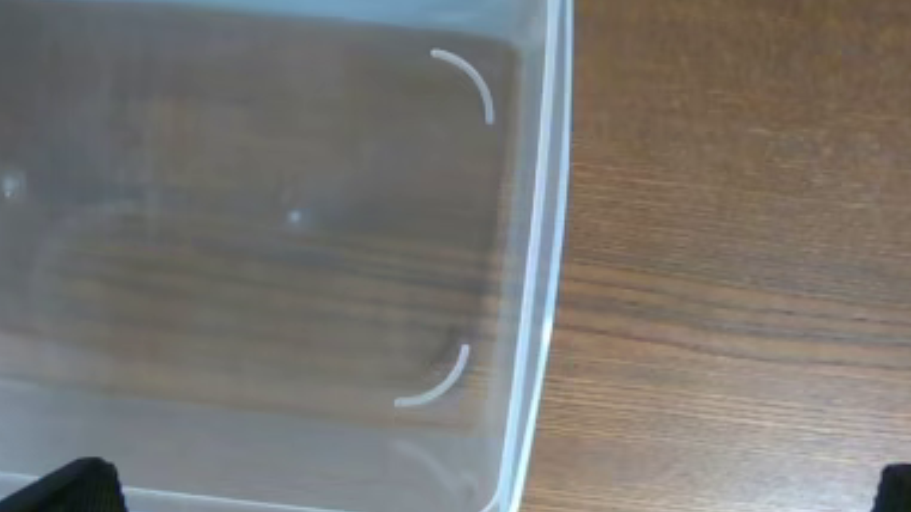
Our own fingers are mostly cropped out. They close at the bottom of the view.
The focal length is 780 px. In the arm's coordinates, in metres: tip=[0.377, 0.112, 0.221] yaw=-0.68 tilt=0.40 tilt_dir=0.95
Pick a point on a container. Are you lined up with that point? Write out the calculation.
Container: pixel (154, 111)
Where the gripper would land: (507, 283)
Offset right in the image ≈ -0.150 m
Offset up in the image ≈ 0.072 m
Image right, in the arm's axes = (cos(yaw), sin(yaw)) = (cos(-0.68), sin(-0.68)) = (0.778, -0.629)
Image up, in the arm's axes = (-sin(yaw), cos(yaw)) = (0.629, 0.778)
Move = offset right × image right + offset up × image up = -0.150 × (0.778, -0.629) + 0.072 × (0.629, 0.778) = (-0.071, 0.150) m
Target = tip + move = (0.377, 0.112) + (-0.071, 0.150) = (0.306, 0.262) m
Distance to move = √((-0.071)² + 0.150²) = 0.166 m
Lined up (within 0.02 m)? 0.166 ≥ 0.02, so no
